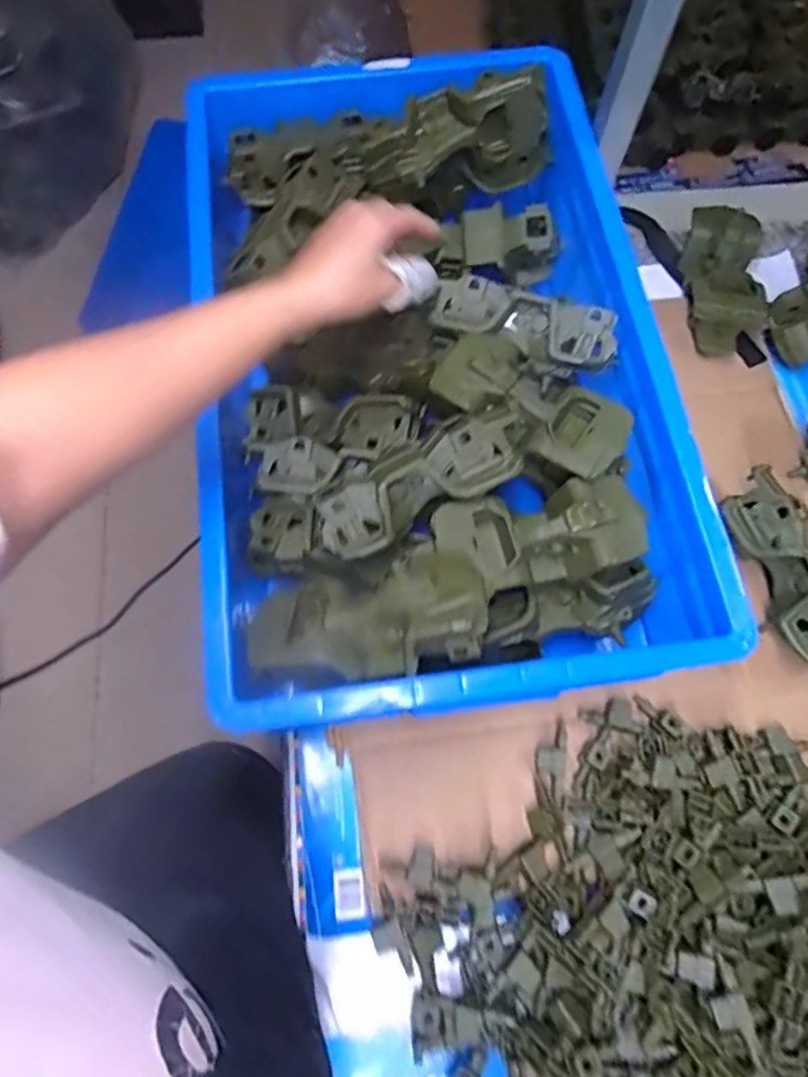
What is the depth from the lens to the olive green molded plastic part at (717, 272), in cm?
70.2
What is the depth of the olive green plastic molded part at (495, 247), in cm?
67.4
